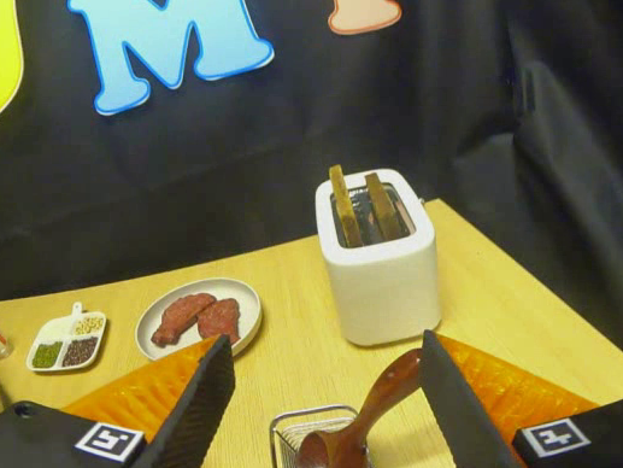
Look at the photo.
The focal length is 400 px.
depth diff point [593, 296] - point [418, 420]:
0.345 m.
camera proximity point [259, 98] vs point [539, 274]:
Point [259, 98].
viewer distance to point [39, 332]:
0.581 m.
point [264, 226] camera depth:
0.810 m.
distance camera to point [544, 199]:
0.769 m.
